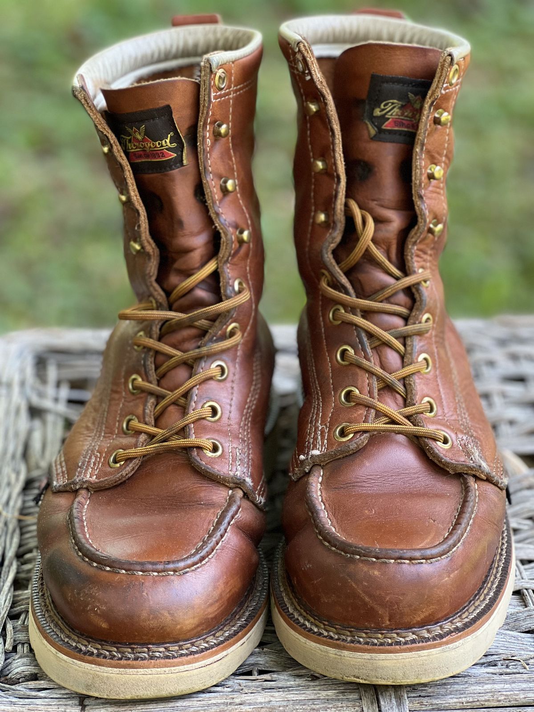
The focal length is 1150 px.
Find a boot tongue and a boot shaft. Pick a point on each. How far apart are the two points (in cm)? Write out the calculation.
Boot tongue: at (381, 162), depth ≈ 62.1 cm
Boot shaft: at (183, 258), depth ≈ 63.0 cm
Difference across the image ≈ 11.9 cm
Depth difference = 63.0 - 62.1 = 0.9 cm
Straight-line distance = √(difference across the image² + depth difference²) = √(11.9² + 0.9²) = 11.9 cm
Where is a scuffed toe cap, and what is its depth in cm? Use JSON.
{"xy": [145, 582], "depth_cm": 54.9}
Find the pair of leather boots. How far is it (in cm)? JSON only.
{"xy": [214, 359], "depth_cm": 63.3}
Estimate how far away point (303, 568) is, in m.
0.567
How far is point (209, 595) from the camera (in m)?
0.557
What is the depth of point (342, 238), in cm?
64.4
